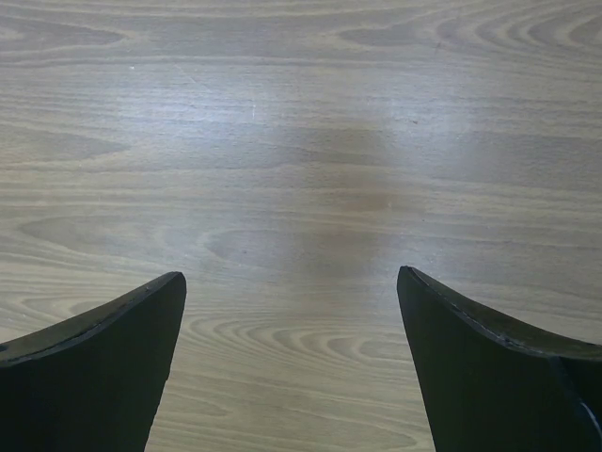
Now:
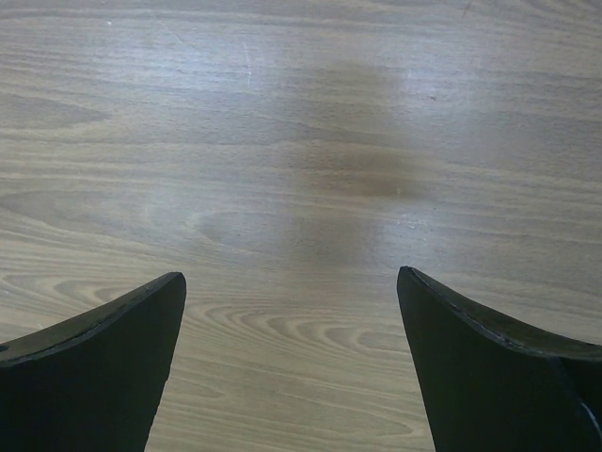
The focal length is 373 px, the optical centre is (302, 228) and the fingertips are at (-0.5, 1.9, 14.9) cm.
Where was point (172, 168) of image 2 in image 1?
[184, 191]
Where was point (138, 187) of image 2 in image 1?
[153, 210]
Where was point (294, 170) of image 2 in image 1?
[295, 190]
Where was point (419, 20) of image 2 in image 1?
[399, 57]
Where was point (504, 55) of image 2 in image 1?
[473, 83]
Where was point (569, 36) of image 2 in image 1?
[526, 67]
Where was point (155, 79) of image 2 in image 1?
[171, 114]
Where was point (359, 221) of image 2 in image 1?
[356, 234]
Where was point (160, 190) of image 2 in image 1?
[173, 212]
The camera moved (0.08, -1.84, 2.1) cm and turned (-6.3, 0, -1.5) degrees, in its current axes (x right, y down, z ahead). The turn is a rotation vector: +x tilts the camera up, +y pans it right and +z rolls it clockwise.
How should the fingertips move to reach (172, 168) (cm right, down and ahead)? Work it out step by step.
Match in image 1: (184, 191)
Lens distortion: small
With the camera's turn undone = (184, 191) rotated by (6.3, 0, 1.5) degrees = (183, 146)
Parallax in y = 146 − 168 = -22 px
Pixels from centre = 146 − 228 = -82 px
Depth = (focal length × move down − pixels from centre × move ahead) ÷ parallax = (373 × (-1.84) − (-82) × 2.1) ÷ (-22) = (-686.32 − (-172.2)) ÷ (-22) = -514.12 ÷ (-22) = 23.4 cm
Right of the camera = (x − centre x) × depth ÷ focal length = (172 − 302) × 23.4 ÷ 373 = -8.2 cm
Down from the camera = (y − centre y) × depth ÷ focal length = (168 − 228) × 23.4 ÷ 373 = -3.8 cm
Offset = (right, down, depth) − fingertips = (-8.2, -3.8, 23.4) − (-0.5, 1.9, 14.9) = (-7.7, -5.7, 8.5) cm
Would closing now pinch that exact spot? no
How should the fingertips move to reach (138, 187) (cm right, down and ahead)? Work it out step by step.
Match in image 1: (153, 210)
Lens distortion: small
With the camera's turn undone = (153, 210) rotated by (6.3, 0, 1.5) degrees = (152, 165)
Parallax in y = 165 − 187 = -22 px
Pixels from centre = 165 − 228 = -63 px
Depth = (focal length × move down − pixels from centre × move ahead) ÷ parallax = (373 × (-1.84) − (-63) × 2.1) ÷ (-22) = (-686.32 − (-132.3)) ÷ (-22) = -554.02 ÷ (-22) = 25.2 cm
Right of the camera = (x − centre x) × depth ÷ focal length = (138 − 302) × 25.2 ÷ 373 = -11.1 cm
Down from the camera = (y − centre y) × depth ÷ focal length = (187 − 228) × 25.2 ÷ 373 = -2.8 cm
Offset = (right, down, depth) − fingertips = (-11.1, -2.8, 25.2) − (-0.5, 1.9, 14.9) = (-10.6, -4.7, 10.3) cm
Would closing now pinch that exact spot? no
